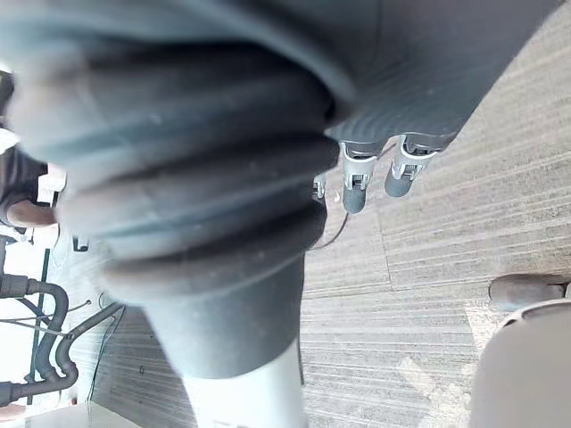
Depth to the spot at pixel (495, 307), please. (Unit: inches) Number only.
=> 19.3
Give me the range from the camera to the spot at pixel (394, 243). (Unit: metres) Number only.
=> 0.598
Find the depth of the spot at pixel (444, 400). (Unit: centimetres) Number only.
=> 52.3
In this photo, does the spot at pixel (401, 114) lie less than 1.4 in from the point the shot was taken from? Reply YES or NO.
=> NO
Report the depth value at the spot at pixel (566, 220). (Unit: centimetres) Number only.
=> 44.7
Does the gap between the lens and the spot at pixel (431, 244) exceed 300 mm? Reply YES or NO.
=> YES
